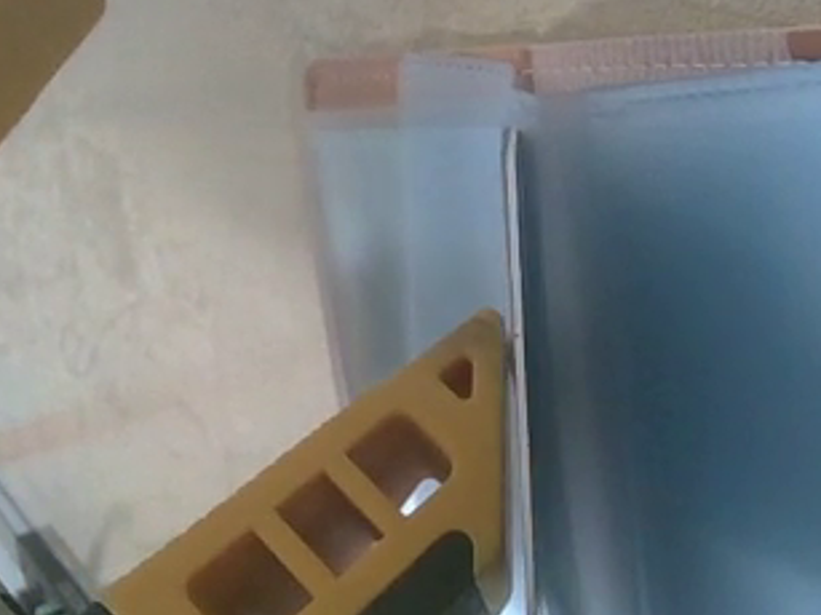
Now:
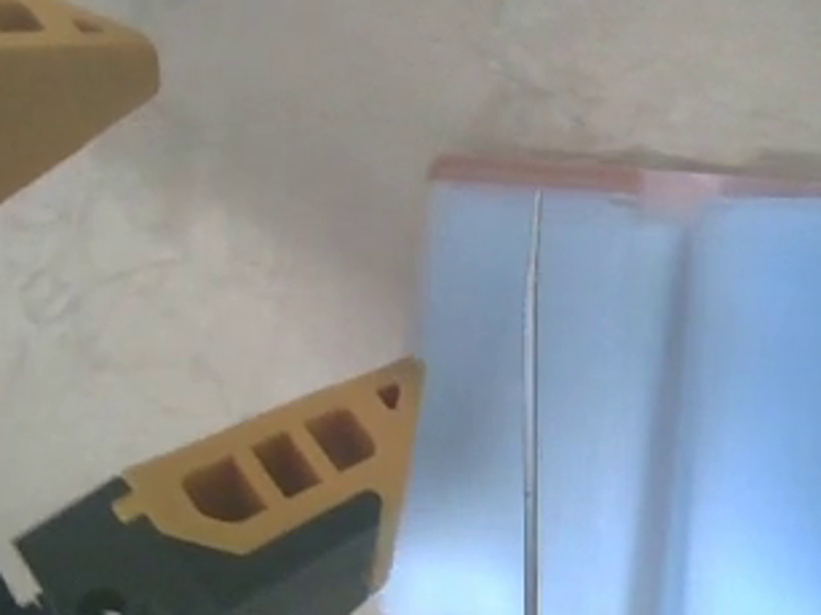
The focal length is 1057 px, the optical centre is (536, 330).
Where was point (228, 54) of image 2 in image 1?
[109, 74]
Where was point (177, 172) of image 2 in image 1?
[113, 209]
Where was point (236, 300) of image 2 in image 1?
[187, 336]
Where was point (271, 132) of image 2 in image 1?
[158, 151]
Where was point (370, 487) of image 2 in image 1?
moved
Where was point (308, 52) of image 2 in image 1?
[158, 54]
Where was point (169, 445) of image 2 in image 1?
[188, 489]
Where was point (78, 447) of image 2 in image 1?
[137, 496]
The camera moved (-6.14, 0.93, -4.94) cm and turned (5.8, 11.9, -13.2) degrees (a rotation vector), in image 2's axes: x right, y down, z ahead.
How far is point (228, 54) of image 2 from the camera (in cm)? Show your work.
Match in image 1: (109, 74)
Lens distortion: small
Corrected for the turn = (109, 74) rotated by (-5.8, -11.9, 13.2) degrees = (-90, 39)
Disparity in x = -90 - 228 = -318 px
Pixels from centre = -90 - 536 = -626 px
Depth = (focal length * move right - pixels from centre * move ahead) / disparity = (1057 * (-6.14) - (-626) * (-4.94)) / (-318) = (-6489.98 - 3092.44) / (-318) = -9582.42 / (-318) = 30.1 cm
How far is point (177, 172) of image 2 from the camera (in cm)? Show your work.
Match in image 1: (113, 209)
Lens distortion: small
Corrected for the turn = (113, 209) rotated by (-5.8, -11.9, 13.2) degrees = (-128, 179)
Disparity in x = -128 - 177 = -305 px
Pixels from centre = -128 - 536 = -664 px
Depth = (focal length * move right - pixels from centre * move ahead) / disparity = (1057 * (-6.14) - (-664) * (-4.94)) / (-305) = (-6489.98 - 3280.16) / (-305) = -9770.14 / (-305) = 32.0 cm
